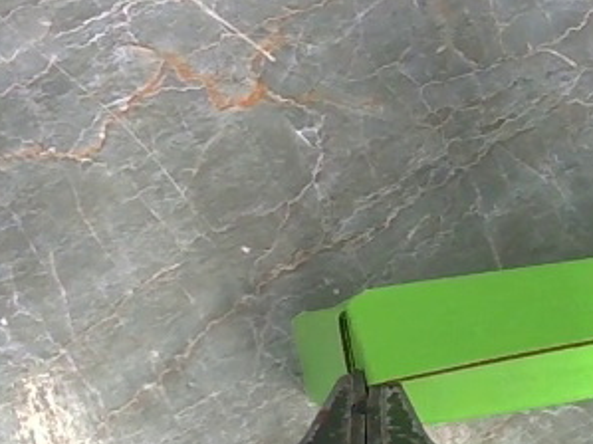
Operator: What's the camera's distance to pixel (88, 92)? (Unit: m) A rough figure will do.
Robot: 0.23 m.
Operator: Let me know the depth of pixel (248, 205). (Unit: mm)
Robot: 231 mm.
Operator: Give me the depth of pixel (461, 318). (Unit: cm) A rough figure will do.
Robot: 14 cm.
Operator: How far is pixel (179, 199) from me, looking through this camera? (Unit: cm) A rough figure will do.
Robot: 23 cm.
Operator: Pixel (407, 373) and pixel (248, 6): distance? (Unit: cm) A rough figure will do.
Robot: 14 cm.
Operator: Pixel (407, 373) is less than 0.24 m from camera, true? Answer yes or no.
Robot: Yes.
